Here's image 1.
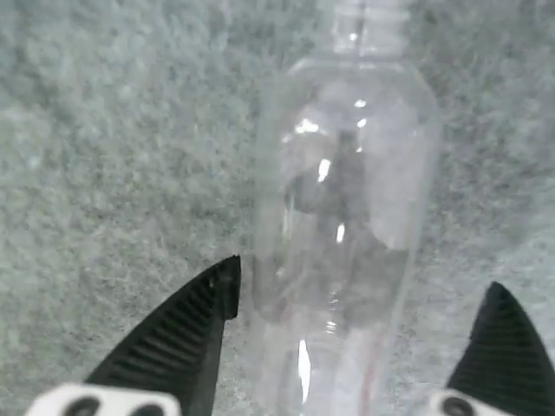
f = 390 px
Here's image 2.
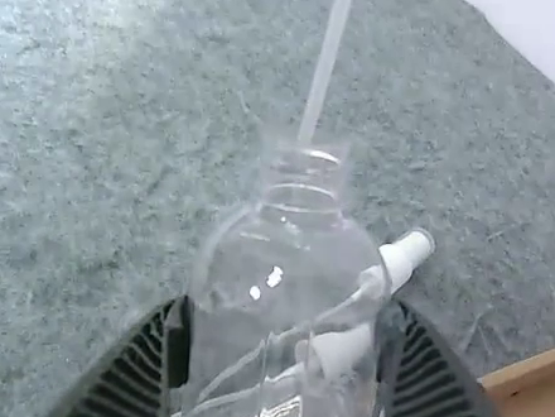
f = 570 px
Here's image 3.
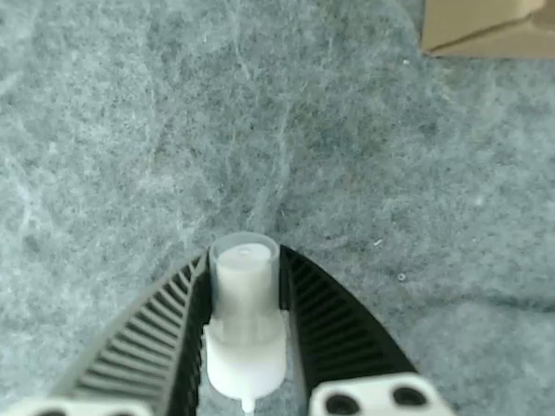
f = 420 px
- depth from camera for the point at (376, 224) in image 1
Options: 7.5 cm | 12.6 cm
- 12.6 cm
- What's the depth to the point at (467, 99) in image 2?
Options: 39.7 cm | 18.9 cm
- 39.7 cm
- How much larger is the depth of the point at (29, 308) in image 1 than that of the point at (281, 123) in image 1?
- 2.4 cm
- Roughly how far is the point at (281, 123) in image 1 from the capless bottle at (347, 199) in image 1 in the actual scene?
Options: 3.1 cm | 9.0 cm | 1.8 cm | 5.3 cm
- 3.1 cm
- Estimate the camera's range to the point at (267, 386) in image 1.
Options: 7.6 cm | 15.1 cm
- 15.1 cm
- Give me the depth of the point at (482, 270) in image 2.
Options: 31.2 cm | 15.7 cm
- 31.2 cm
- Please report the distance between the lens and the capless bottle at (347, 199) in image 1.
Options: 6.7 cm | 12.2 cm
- 12.2 cm
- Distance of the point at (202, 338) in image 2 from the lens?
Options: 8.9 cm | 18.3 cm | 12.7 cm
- 12.7 cm
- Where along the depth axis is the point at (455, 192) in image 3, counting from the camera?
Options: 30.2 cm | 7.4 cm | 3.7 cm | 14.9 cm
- 14.9 cm
